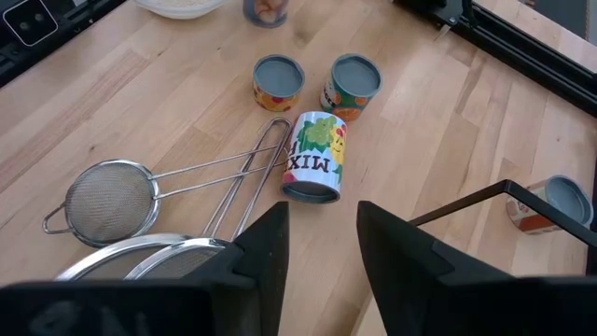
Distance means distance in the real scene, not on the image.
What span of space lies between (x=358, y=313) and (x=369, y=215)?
0.266 meters

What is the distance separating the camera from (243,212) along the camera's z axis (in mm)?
331

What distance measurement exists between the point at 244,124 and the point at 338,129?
0.118 meters

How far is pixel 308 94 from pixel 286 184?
0.508ft

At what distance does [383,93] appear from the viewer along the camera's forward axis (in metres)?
0.439

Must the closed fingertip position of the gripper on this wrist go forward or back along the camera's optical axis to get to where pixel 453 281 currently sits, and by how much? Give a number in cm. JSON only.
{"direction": "back", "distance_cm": 5.3}

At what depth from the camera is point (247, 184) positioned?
0.343 metres

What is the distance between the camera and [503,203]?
0.409m

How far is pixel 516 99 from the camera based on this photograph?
494 millimetres

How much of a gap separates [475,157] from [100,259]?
1.532 ft

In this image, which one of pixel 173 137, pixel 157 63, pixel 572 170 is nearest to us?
pixel 173 137

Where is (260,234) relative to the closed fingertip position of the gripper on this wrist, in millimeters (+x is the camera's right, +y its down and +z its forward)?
(-20, -1, -33)

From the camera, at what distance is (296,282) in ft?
1.031

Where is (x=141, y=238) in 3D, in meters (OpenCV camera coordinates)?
(-0.144, 0.065, 0.276)

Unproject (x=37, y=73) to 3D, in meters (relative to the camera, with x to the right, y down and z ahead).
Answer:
(-0.298, -0.108, 0.343)

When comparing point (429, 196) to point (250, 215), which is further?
point (429, 196)

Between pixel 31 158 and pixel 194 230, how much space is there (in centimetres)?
18.2

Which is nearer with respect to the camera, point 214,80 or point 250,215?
point 250,215

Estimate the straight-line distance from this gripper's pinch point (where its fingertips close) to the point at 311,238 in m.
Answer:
0.234

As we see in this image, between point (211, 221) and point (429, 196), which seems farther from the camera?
point (429, 196)

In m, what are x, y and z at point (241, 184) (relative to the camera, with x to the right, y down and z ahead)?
(-0.064, 0.019, 0.341)

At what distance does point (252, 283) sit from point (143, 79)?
38.3cm

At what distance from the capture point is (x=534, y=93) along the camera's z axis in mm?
510

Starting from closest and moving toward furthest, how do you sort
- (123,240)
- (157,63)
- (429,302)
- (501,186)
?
(429,302)
(501,186)
(123,240)
(157,63)

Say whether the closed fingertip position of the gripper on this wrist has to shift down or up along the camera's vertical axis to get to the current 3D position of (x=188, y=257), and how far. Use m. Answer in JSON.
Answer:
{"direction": "down", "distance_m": 0.062}

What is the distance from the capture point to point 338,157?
317 mm

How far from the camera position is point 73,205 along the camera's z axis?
0.861ft
